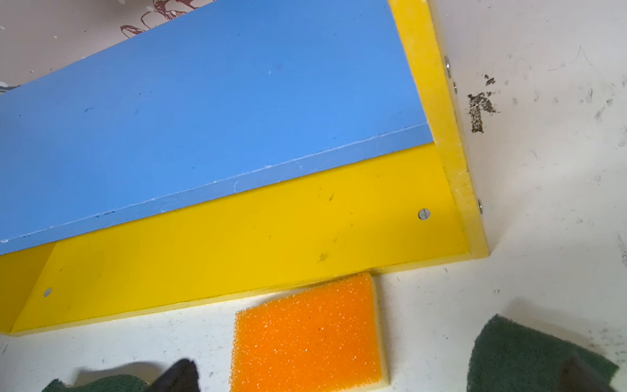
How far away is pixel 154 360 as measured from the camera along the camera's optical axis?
1.173 feet

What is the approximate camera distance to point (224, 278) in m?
0.35

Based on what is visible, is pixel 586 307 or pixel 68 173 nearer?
pixel 586 307

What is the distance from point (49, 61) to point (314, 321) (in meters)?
0.66

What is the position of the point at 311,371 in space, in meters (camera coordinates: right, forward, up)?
(0.002, 0.255, -0.110)

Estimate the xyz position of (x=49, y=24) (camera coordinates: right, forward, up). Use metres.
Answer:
(-0.392, 0.616, 0.246)

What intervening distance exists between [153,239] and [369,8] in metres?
0.33

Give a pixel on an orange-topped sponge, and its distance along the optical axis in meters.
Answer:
(309, 345), 0.266 meters

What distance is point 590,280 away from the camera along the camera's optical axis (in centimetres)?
20.8

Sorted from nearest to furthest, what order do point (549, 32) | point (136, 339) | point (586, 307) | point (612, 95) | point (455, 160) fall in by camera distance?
point (455, 160) < point (586, 307) < point (612, 95) < point (549, 32) < point (136, 339)

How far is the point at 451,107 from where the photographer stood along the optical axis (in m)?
0.14

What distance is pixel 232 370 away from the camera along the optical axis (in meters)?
0.29

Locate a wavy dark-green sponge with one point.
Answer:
[523, 388]

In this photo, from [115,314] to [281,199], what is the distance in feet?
0.63

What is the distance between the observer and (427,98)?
136 millimetres

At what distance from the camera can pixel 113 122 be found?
0.960 feet

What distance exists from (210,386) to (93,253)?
0.24m

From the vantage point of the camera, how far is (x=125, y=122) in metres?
0.28

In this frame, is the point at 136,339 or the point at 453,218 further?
the point at 136,339
